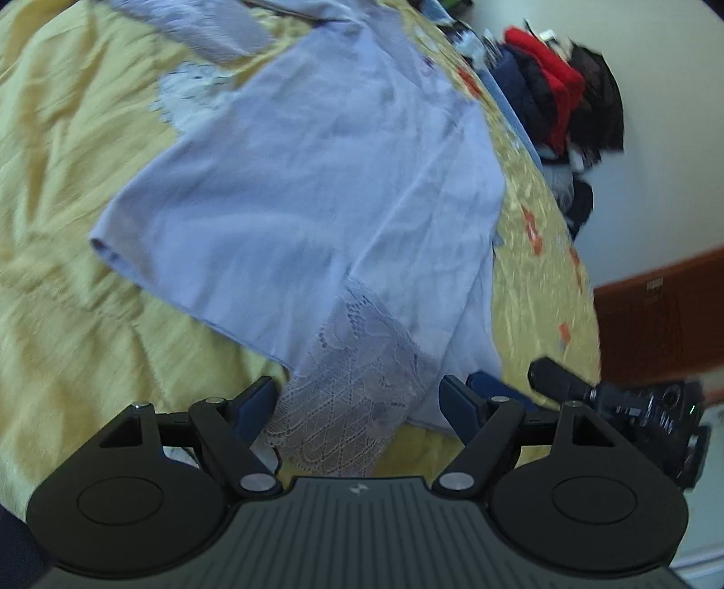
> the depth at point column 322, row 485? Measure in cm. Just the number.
5.8
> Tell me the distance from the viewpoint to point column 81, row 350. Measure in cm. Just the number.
9.7
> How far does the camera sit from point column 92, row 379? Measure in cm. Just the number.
9.8
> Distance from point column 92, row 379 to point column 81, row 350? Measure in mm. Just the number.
12
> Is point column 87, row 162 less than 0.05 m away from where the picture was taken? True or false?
false
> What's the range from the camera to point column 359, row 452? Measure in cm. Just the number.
17.4
